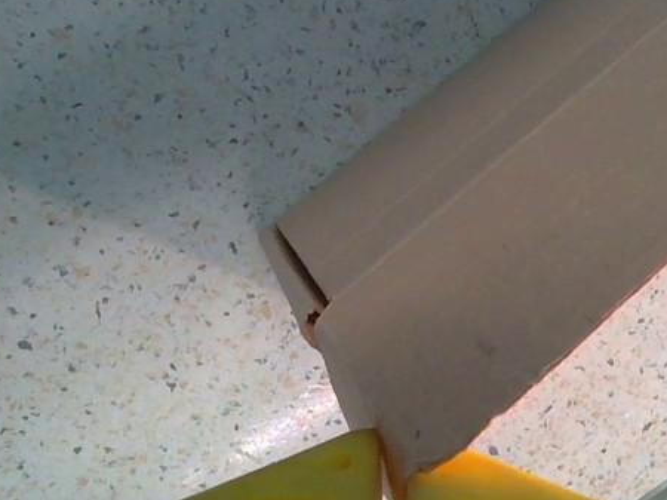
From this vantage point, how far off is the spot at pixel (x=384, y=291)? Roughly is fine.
Around 10 centimeters
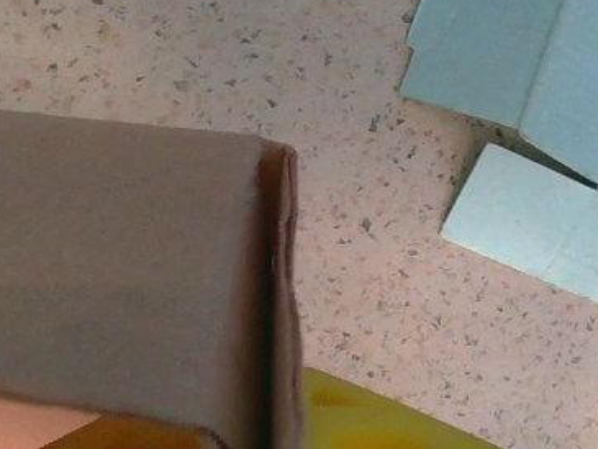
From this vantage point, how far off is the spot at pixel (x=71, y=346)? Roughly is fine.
Around 6 centimeters
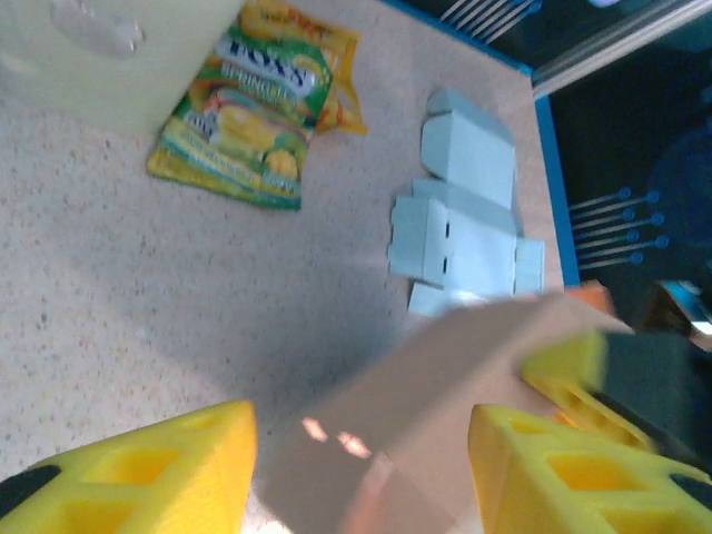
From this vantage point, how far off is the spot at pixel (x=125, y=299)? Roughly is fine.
Around 33 centimeters
